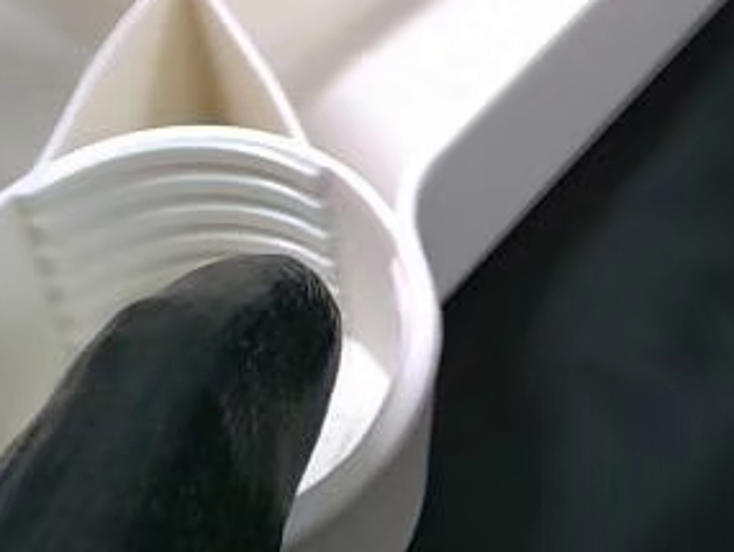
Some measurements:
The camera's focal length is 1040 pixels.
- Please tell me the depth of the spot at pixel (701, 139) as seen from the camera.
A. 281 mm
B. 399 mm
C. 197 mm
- C
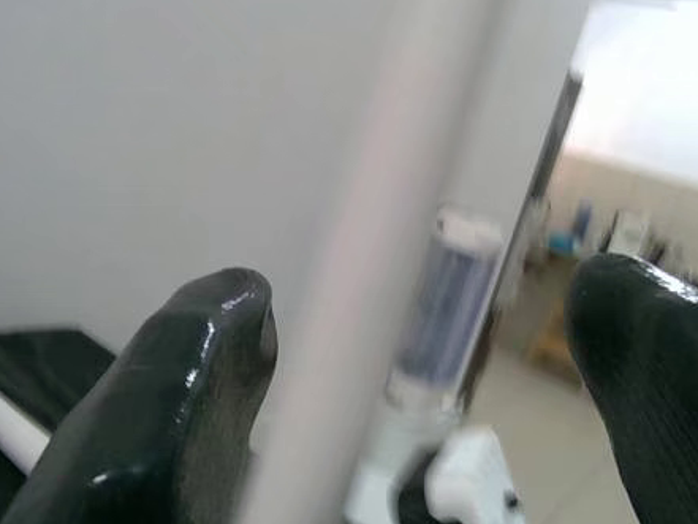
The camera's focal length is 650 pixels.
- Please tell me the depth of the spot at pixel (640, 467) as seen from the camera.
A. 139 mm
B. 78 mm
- B
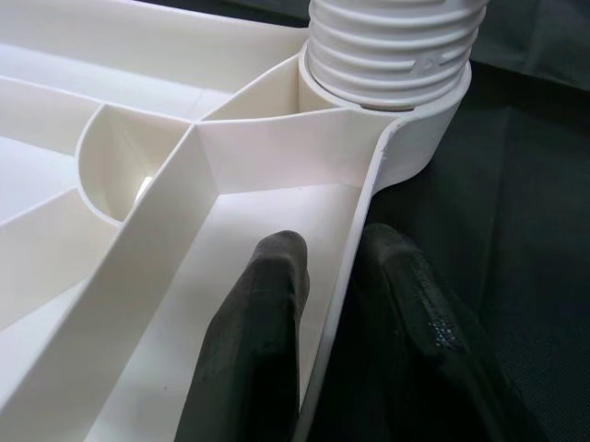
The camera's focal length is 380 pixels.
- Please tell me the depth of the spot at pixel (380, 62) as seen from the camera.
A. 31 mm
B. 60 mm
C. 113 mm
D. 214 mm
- C
